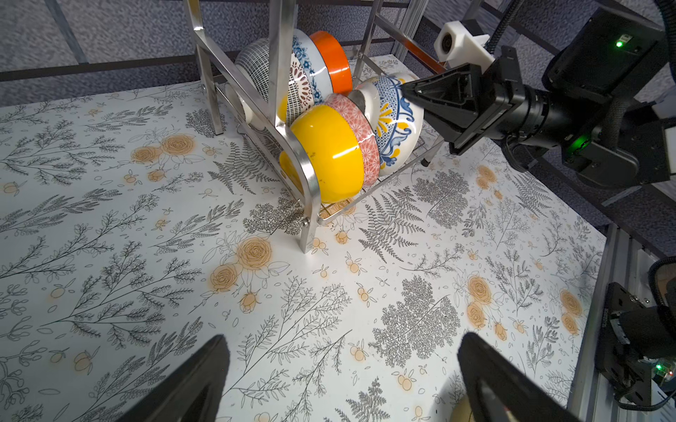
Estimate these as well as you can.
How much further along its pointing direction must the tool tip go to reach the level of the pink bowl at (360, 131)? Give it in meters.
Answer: 0.200 m
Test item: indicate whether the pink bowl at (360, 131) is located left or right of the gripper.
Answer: right
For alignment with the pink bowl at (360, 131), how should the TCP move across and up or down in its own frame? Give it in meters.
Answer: right by 0.021 m / up by 0.043 m
